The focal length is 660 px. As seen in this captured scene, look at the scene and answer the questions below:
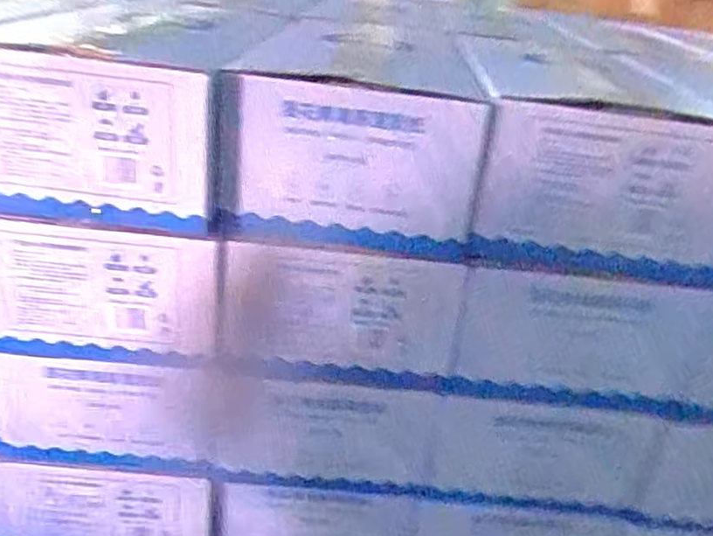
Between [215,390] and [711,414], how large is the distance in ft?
1.341

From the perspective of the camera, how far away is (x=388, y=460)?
22.68 inches

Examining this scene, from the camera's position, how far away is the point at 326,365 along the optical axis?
53.3cm

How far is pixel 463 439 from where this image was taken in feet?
1.849

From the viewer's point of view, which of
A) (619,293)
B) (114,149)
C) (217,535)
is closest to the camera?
(114,149)

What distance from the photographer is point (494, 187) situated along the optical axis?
1.537 ft

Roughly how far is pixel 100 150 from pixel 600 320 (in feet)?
1.297

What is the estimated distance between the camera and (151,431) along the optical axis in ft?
1.864

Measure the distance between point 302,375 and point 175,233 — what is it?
15.3 cm

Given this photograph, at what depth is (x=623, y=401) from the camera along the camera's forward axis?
1.765ft

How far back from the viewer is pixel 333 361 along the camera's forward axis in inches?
20.91

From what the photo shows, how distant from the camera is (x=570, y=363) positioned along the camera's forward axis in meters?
0.526

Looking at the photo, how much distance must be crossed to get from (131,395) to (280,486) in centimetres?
15.5

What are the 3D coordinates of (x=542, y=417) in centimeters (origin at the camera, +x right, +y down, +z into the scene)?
(15.5, 12.5, 54.9)

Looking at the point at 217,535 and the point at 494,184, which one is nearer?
the point at 494,184

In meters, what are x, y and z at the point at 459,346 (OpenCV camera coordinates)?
(0.082, 0.063, 0.522)

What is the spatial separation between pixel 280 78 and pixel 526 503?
424 mm

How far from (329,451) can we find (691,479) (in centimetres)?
31.4

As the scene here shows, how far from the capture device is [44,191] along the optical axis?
472mm

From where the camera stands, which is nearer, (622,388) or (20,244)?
(20,244)

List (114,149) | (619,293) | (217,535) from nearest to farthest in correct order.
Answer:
(114,149), (619,293), (217,535)

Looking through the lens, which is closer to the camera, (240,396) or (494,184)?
(494,184)

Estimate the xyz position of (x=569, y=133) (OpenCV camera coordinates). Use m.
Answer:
(0.150, -0.095, 0.461)
